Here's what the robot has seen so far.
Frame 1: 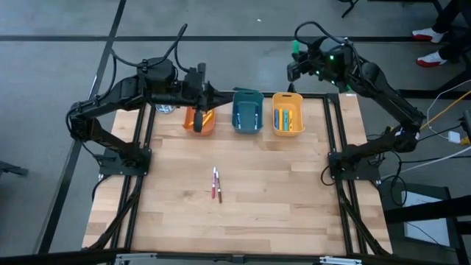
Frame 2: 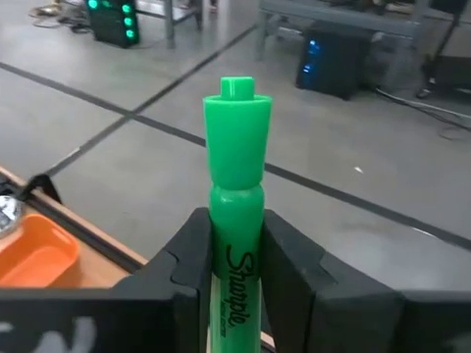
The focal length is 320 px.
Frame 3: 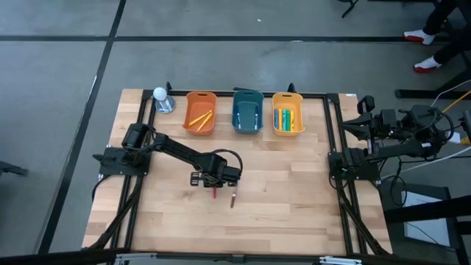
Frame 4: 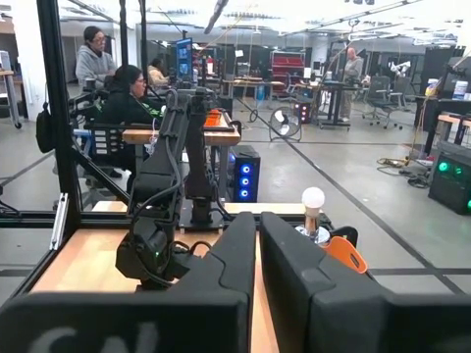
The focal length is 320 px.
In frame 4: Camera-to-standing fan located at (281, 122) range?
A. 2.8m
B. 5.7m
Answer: B
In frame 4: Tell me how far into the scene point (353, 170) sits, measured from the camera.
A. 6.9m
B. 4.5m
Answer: B
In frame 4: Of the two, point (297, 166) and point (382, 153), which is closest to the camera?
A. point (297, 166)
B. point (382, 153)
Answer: A
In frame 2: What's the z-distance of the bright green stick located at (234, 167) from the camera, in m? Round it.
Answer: 0.1m
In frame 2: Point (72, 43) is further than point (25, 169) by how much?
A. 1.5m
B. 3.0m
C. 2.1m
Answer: A
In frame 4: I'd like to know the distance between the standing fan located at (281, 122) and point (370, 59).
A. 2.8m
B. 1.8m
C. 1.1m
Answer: B
